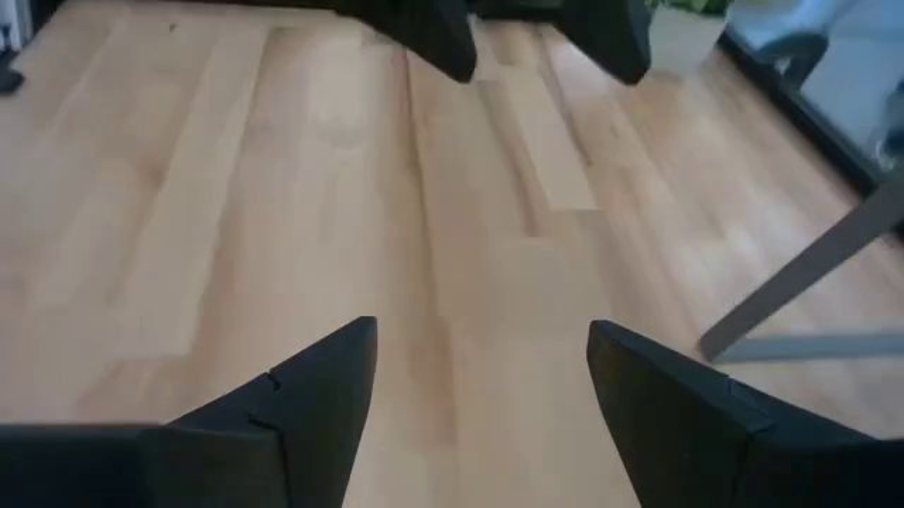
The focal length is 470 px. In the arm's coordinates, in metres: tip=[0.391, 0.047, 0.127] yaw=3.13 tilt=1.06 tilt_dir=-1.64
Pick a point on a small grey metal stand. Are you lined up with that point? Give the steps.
Small grey metal stand: pixel (877, 213)
Spot straight below the gripper: (439, 489)
Offset right in the picture ≈ 0.160 m
Offset up in the picture ≈ 0.073 m
Picture right, in the arm's axes = (cos(yaw), sin(yaw)) = (cos(3.13), sin(3.13)) = (-1.000, 0.012)
Picture up, in the arm's axes = (-sin(yaw), cos(yaw)) = (-0.012, -1.000)
Move = offset right · picture right + offset up · picture up = 0.160 · (-1.000, 0.012) + 0.073 · (-0.012, -1.000) = (-0.161, -0.071) m
Target = tip + move = (0.391, 0.047) + (-0.161, -0.071) = (0.230, -0.024) m
Length of the move = √((-0.161)² + (-0.071)²) = 0.176 m
Lined up (within 0.02 m)? 0.176 ≥ 0.02, so no
